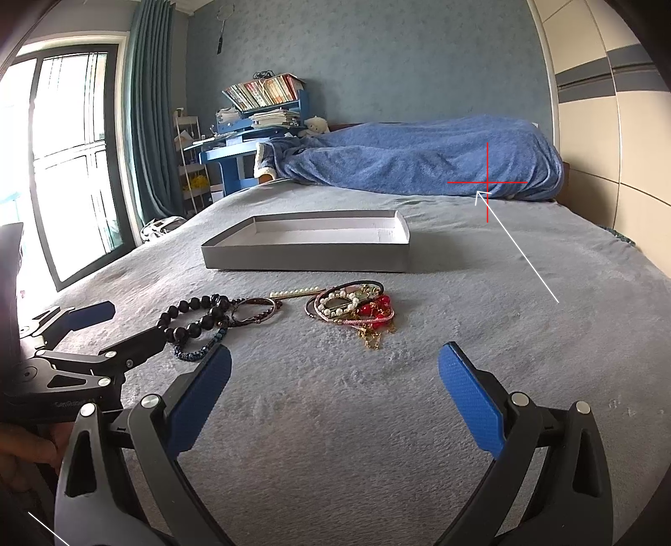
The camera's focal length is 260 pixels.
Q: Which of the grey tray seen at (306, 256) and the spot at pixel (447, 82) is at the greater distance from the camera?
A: spot at pixel (447, 82)
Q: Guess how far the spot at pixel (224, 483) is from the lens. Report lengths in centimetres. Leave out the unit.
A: 9.5
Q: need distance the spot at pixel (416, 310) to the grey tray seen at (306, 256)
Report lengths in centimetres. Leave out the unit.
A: 14.9
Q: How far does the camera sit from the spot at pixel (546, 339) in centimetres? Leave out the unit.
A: 16.9
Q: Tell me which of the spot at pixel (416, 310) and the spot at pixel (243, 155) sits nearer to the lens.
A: spot at pixel (416, 310)
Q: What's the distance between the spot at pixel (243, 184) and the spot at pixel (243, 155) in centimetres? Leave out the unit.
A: 36.8
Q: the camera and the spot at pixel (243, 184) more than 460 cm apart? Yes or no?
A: no
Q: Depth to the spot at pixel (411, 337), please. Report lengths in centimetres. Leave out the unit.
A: 20.4
